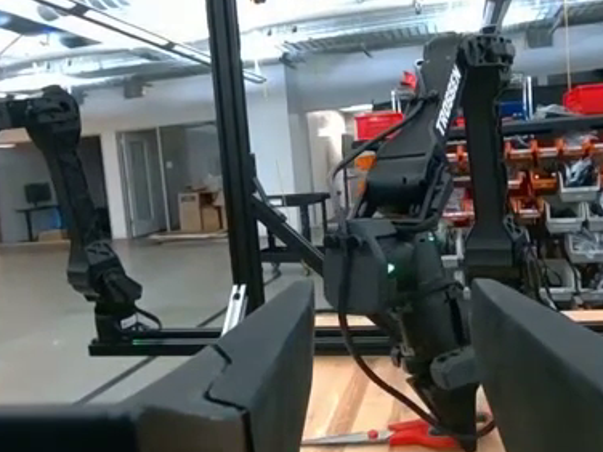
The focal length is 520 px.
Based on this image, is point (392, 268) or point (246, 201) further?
point (246, 201)

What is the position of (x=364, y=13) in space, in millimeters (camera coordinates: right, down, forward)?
(621, -2060, 4896)

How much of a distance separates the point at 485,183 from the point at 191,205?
5.328 meters

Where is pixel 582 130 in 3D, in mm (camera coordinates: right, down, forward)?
(1185, -401, 2064)

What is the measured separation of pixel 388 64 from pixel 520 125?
3.399 m

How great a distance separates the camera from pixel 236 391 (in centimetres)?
6.2

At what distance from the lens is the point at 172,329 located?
2.831 feet

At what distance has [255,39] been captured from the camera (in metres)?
5.276

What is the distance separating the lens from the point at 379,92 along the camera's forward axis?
5334 mm

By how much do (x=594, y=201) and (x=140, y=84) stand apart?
4.898 meters

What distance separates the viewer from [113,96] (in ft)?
18.809

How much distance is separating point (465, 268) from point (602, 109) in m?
1.908

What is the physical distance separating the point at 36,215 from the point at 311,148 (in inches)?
122.02

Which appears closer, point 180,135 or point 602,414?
point 602,414

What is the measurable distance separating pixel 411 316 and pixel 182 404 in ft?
1.333

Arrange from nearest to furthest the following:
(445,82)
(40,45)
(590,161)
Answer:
1. (445,82)
2. (590,161)
3. (40,45)

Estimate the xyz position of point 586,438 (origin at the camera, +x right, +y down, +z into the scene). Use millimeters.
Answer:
(36, 27, 62)

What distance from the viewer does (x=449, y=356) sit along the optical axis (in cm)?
42.7

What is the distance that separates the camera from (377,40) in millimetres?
5212

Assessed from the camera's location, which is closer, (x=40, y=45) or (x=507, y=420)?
(x=507, y=420)

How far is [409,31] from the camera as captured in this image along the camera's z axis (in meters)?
5.084

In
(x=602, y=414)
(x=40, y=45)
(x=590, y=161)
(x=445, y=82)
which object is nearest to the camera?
(x=602, y=414)

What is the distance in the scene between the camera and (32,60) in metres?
5.510
